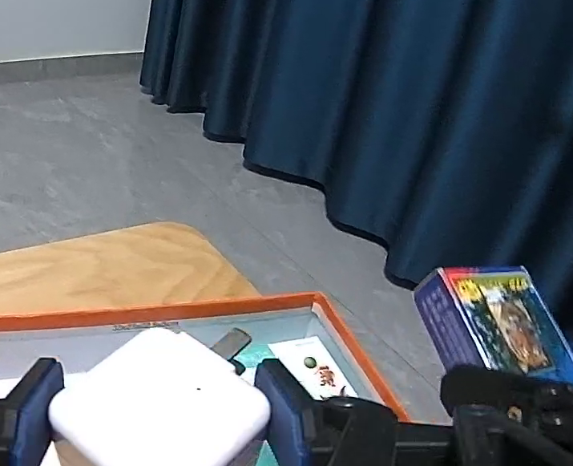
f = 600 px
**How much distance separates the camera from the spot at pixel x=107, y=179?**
roughly 125.5 centimeters

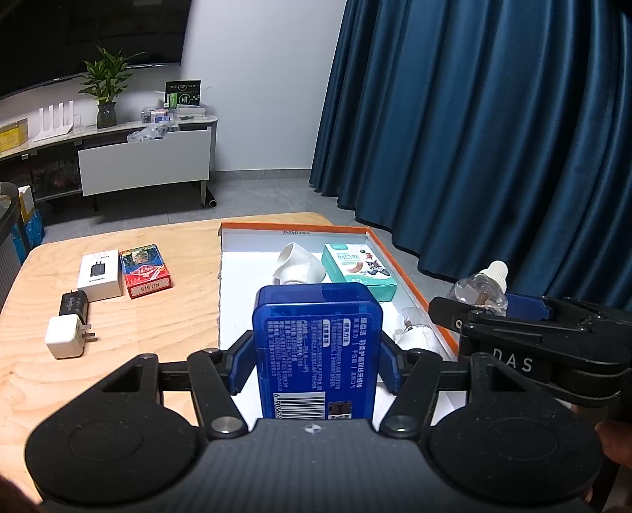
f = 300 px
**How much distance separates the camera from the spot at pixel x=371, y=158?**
roughly 134.1 centimeters

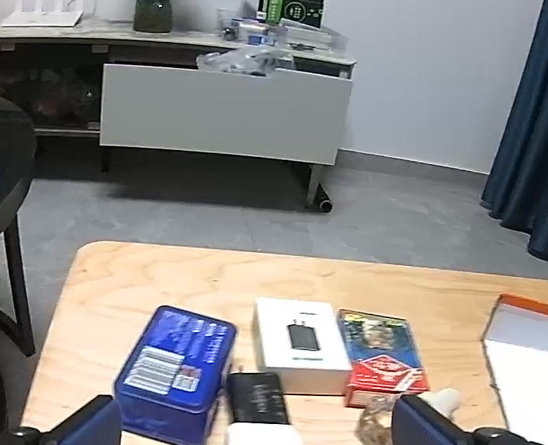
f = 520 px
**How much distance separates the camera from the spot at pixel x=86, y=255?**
roughly 42.5 centimeters

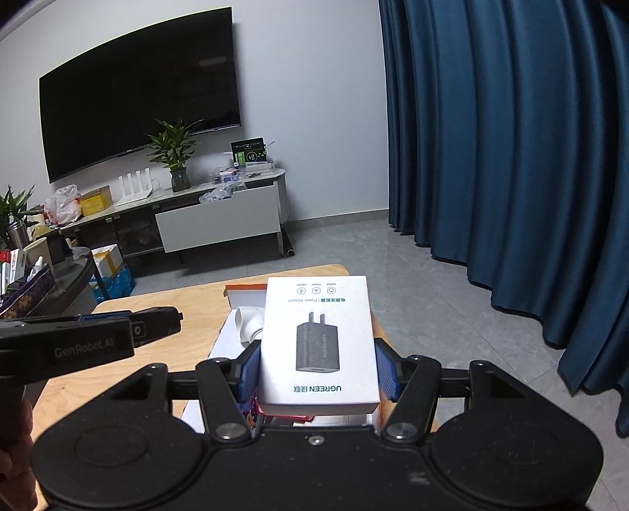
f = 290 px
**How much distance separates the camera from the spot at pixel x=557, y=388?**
roughly 60.1 centimeters

